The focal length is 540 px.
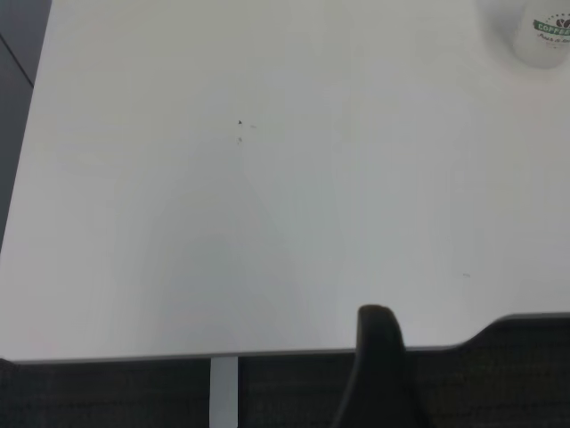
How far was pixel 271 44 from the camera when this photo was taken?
685mm

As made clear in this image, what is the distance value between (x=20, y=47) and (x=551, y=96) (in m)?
1.263

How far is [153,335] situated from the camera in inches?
21.59

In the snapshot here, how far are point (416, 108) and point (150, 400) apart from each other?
1061 millimetres

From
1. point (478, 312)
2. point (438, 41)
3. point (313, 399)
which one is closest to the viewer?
point (478, 312)

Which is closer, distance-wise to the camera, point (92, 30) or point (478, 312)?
point (478, 312)

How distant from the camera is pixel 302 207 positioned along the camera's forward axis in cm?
59.4

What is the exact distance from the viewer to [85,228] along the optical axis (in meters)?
0.599

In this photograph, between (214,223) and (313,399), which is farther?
(313,399)

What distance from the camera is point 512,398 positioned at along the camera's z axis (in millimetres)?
1351

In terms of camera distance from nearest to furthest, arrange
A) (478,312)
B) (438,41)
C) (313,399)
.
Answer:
(478,312) → (438,41) → (313,399)

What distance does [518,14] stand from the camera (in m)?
0.679

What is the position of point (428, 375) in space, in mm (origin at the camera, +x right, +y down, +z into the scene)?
(345, 392, 1380)

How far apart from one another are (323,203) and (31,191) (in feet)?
1.083

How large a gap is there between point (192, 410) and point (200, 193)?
0.911 m

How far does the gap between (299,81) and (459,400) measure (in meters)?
1.010

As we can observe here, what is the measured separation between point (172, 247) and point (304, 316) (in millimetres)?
160

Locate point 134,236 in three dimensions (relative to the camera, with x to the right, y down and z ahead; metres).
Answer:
(-0.169, 0.018, 0.592)

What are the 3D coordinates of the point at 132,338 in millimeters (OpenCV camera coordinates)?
(-159, 118, 549)

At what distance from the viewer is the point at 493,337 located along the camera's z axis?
140.7 centimetres

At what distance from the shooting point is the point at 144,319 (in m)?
0.556

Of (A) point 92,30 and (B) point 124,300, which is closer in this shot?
(B) point 124,300

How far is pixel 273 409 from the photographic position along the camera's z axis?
53.02 inches
